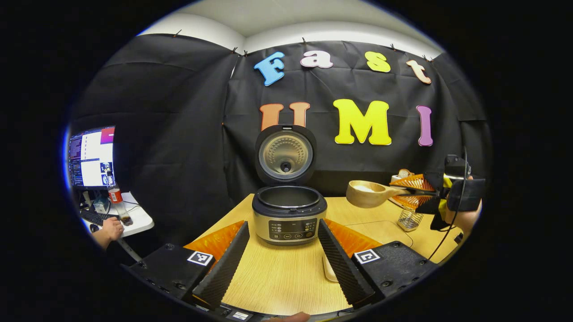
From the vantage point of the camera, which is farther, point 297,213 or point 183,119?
point 183,119

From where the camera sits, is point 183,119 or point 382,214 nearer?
point 382,214

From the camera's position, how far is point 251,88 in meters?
0.873

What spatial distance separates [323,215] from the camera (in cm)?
32.6

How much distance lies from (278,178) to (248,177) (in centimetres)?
47.5

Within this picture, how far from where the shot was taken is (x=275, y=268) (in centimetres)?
24.3

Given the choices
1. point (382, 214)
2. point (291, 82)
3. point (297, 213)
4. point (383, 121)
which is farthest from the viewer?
point (291, 82)

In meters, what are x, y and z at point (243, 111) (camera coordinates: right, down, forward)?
(-0.282, -0.389, 0.860)

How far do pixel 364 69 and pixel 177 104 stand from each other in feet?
3.875

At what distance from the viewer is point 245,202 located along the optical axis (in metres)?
0.703

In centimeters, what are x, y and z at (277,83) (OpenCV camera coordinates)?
(-5.3, -60.9, 82.4)

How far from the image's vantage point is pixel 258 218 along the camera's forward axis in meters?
0.332

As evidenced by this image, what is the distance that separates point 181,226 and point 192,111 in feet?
2.704

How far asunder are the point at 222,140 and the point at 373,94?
102.5 centimetres

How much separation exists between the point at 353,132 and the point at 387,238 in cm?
60.9

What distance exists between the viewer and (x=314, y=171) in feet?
2.558

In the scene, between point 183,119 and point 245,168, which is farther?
point 245,168

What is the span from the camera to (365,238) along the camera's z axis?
8.9 cm

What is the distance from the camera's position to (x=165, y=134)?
569mm

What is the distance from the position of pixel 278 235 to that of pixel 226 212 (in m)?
0.759

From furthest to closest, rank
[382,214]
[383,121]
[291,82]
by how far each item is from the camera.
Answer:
[291,82] → [383,121] → [382,214]

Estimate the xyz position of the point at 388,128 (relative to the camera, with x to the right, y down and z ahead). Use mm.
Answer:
(571, -216, 612)

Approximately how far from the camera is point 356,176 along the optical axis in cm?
71.7
